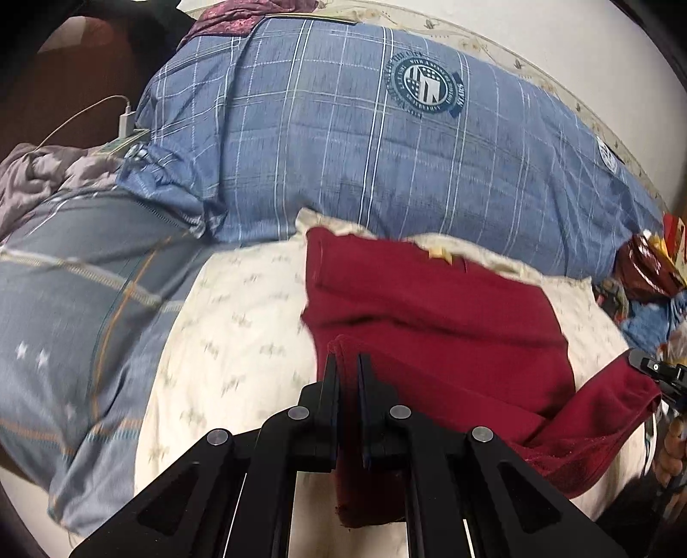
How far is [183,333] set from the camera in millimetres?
239

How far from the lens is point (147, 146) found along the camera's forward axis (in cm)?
35.0

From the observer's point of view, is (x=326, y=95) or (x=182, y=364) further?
(x=326, y=95)

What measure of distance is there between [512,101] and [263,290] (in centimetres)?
66.5

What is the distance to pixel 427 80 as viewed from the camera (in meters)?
0.407

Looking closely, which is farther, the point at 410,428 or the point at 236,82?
the point at 236,82

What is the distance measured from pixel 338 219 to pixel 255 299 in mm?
250

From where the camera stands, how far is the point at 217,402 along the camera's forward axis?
0.191 m

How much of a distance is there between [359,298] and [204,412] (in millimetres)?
196

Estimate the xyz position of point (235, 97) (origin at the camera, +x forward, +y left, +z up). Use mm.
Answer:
(387, 213, 379)

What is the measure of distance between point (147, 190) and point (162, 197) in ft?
0.096

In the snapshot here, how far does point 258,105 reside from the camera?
40.5 centimetres

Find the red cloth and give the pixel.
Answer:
(433, 317)

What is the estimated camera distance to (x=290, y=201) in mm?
466

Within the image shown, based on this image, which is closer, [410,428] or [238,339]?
[410,428]

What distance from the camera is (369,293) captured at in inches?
11.66

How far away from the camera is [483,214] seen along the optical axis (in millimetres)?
512

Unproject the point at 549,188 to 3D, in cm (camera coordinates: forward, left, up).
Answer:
(49.5, -51.6, 26.4)
